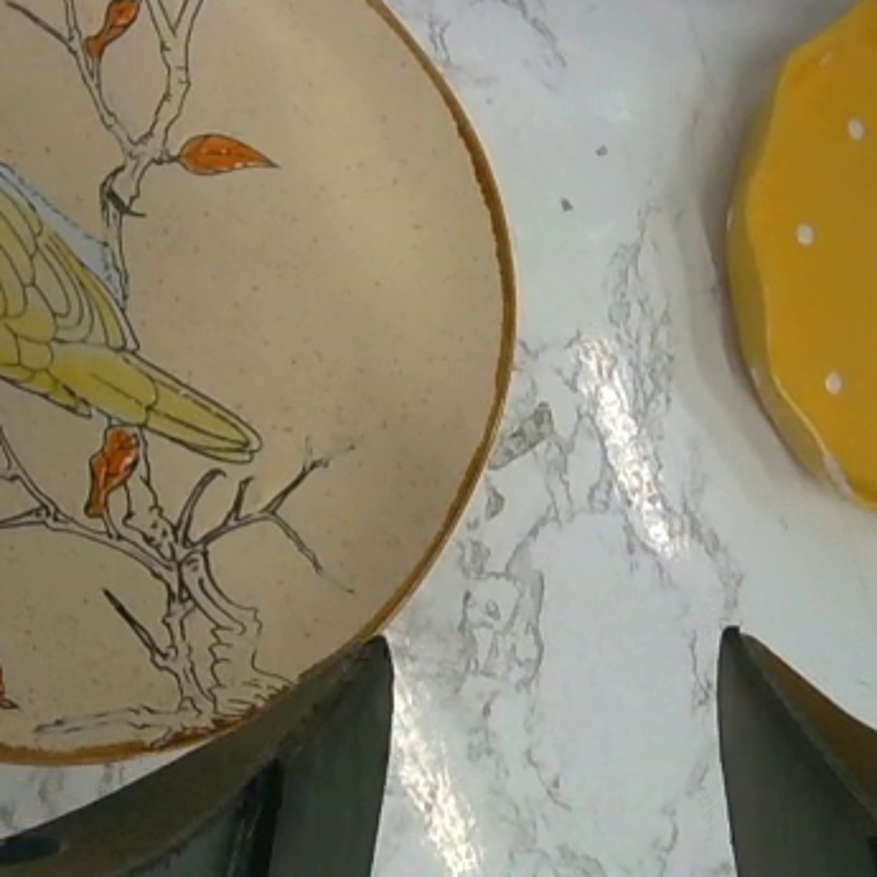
Prompt: If the left and right halves of the photo were swapped, would the part of the tan plate at (115, 303) end up in the right half?
Response: yes

Prompt: To spot the tan plate at (115, 303) near the end of an edge-to-edge sweep of the photo, should the sweep begin at the left or right edge?
Response: right

